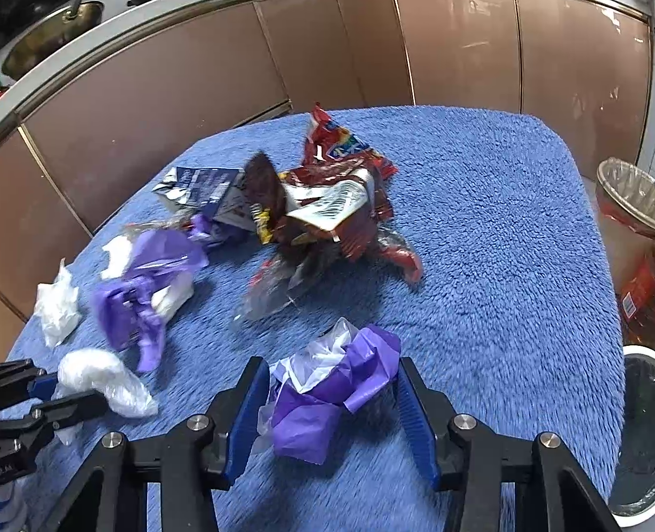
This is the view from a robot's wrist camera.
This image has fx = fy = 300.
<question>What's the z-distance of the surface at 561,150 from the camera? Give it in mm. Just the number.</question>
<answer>226</answer>
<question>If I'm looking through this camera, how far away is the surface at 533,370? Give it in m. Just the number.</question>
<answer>0.113</answer>
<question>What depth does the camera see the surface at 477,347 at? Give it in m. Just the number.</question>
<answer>0.131</answer>
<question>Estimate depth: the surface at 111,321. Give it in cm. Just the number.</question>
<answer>15.5</answer>
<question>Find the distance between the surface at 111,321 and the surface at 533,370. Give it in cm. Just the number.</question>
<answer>24.0</answer>
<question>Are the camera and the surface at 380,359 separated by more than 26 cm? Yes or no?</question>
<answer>no</answer>
